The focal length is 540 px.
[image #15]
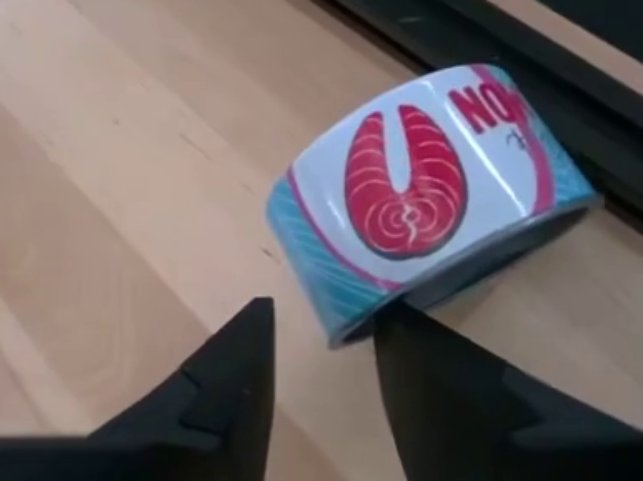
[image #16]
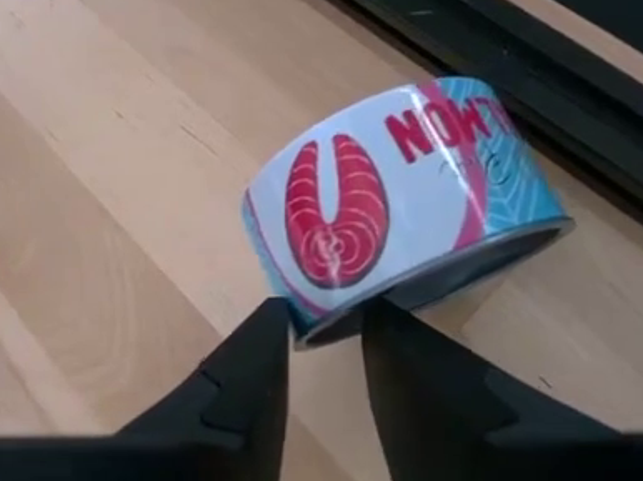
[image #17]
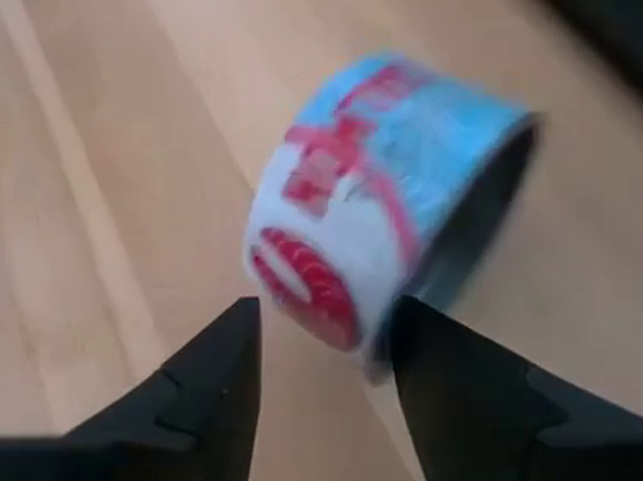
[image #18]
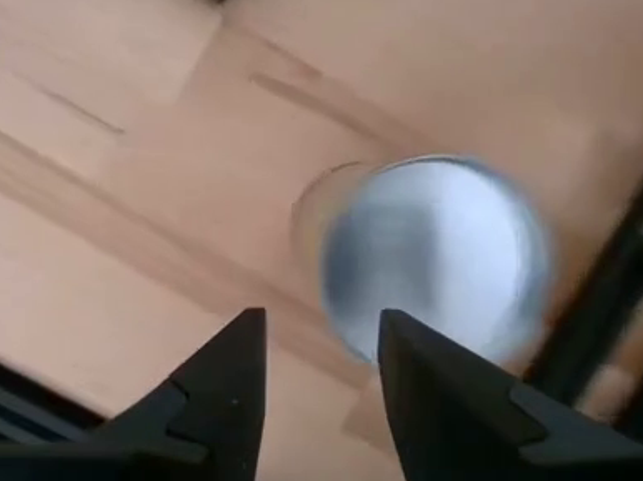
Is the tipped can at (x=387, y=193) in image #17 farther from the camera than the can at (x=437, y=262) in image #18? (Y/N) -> N
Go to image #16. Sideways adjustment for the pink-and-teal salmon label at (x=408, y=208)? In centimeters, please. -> right: 1 cm
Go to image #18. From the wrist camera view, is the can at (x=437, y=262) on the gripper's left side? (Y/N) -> N
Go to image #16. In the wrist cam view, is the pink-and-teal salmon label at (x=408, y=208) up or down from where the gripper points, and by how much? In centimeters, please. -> up: 3 cm
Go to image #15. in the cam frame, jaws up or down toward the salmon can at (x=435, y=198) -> up
